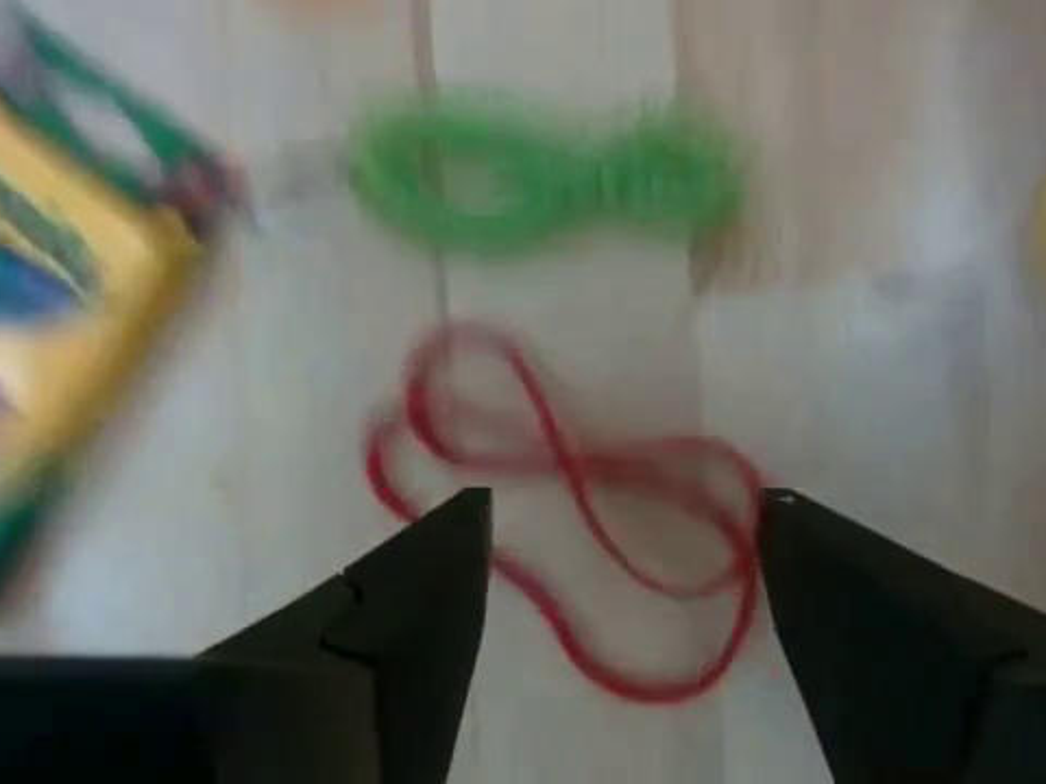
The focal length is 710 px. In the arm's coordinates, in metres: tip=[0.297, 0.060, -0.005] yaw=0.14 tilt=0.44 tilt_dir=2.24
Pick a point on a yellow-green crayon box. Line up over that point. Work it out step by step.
Yellow-green crayon box: at (3, 327)
Spot straight below the gripper: (635, 506)
Offset right in the image ≈ -0.122 m
Offset up in the image ≈ 0.032 m
Image right, in the arm's axes = (cos(yaw), sin(yaw)) = (cos(0.14), sin(0.14)) = (0.990, 0.140)
Image up, in the arm's axes = (-sin(yaw), cos(yaw)) = (-0.140, 0.990)
Move = offset right * image right + offset up * image up = -0.122 * (0.990, 0.140) + 0.032 * (-0.140, 0.990) = (-0.125, 0.015) m
Goal = tip + move = (0.297, 0.060) + (-0.125, 0.015) = (0.172, 0.075) m
Distance to move = sqrt((-0.125)^2 + 0.015^2) = 0.126 m
Lined up already (within 0.02 m)? 0.126 >= 0.02, so no
